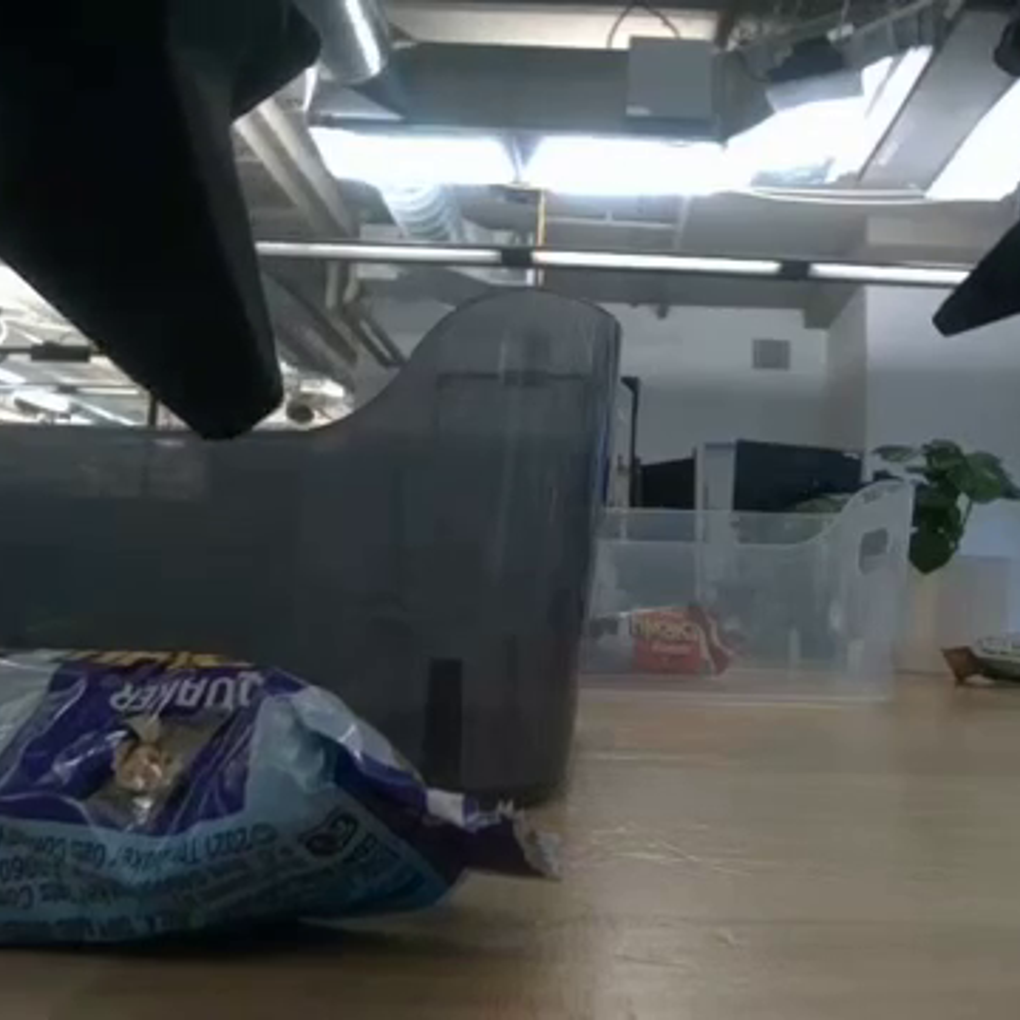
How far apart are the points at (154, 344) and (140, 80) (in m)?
0.037
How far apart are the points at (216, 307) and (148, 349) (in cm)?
1.0
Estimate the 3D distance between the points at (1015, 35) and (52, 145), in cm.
36.0
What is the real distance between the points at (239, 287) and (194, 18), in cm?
4.4
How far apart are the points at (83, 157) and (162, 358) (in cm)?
3.2
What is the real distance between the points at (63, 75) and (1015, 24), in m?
0.341
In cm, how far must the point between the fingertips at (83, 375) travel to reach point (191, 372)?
3.0
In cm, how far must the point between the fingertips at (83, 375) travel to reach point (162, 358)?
3.1
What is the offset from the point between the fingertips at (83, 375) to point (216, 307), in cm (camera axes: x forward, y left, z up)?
2.9, 0.0, 1.3
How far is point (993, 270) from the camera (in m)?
0.351
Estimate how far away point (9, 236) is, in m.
0.124
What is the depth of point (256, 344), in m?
0.114
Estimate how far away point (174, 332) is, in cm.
11.6
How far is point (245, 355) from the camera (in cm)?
11.5
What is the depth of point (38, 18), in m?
0.128
